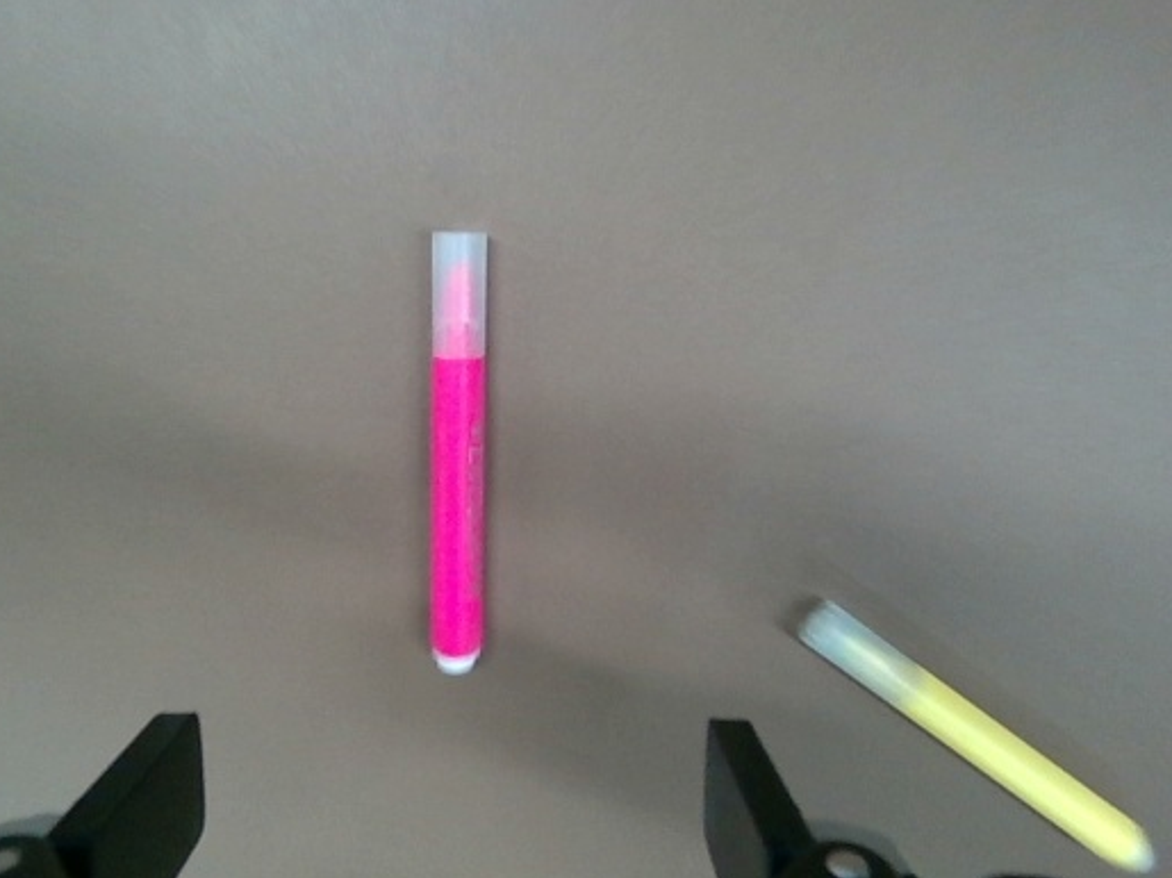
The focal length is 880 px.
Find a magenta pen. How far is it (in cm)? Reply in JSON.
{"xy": [456, 451], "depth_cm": 25.8}
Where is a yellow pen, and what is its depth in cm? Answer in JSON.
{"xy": [972, 738], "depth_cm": 27.0}
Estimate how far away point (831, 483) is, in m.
0.265
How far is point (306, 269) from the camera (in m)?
0.258
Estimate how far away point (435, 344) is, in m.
0.253
